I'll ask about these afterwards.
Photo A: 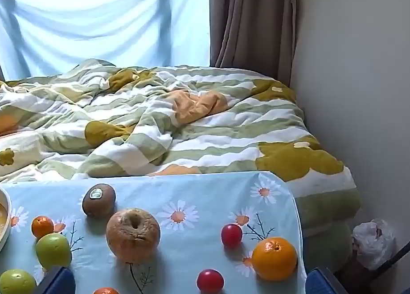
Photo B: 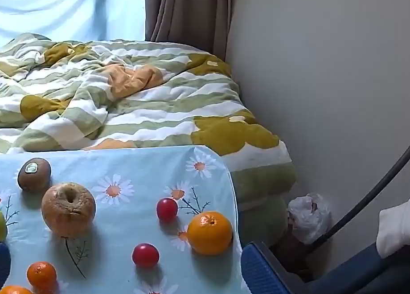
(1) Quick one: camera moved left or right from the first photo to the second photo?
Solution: Right.
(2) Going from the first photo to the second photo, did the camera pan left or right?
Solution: Right.
